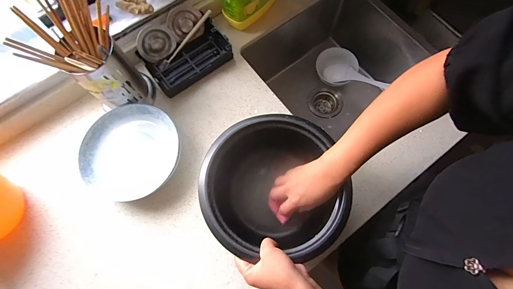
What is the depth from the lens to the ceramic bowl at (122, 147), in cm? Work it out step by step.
Edge pixels: (78, 152), (180, 152)
Actual size across the line of sight ≈ 20.5 cm
Size in pixels = 180 - 78 = 102 px
Focal length ≈ 270 px
Distance = focal length × actual size / size in pixels = 270 × 20.5 / 102 = 54.3 cm
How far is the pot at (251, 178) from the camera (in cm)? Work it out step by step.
Edge pixels: (197, 188), (352, 188)
Actual size across the line of sight ≈ 28.6 cm
Size in pixels = 352 - 197 = 155 px
Distance = focal length × actual size / size in pixels = 270 × 28.6 / 155 = 49.8 cm
